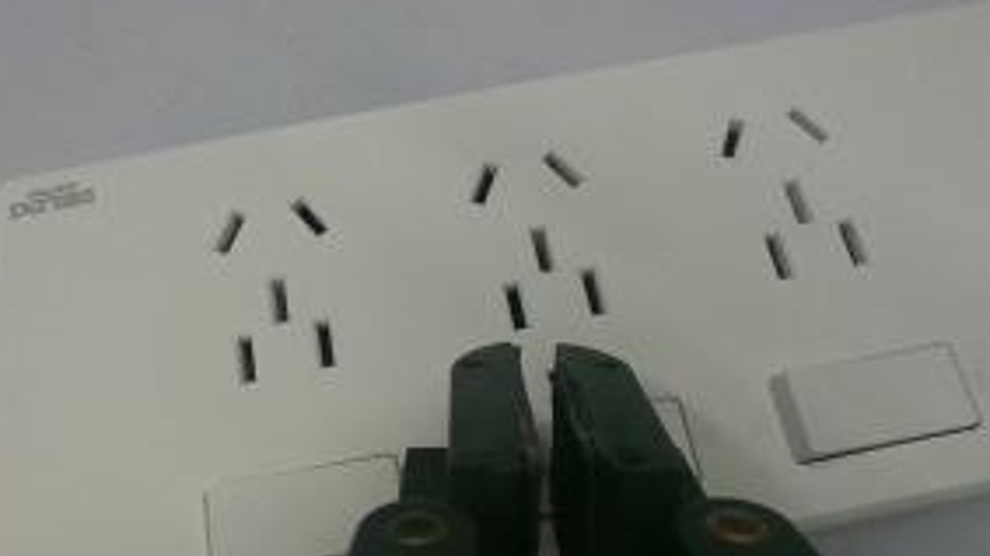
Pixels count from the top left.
Which way, left or right, should the robot turn its wrist to bring the white power strip to the middle of the picture?
Right.
If this image loads line by line from the bottom up, which of the switch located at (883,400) or the white power strip appears on screen first?
The switch.
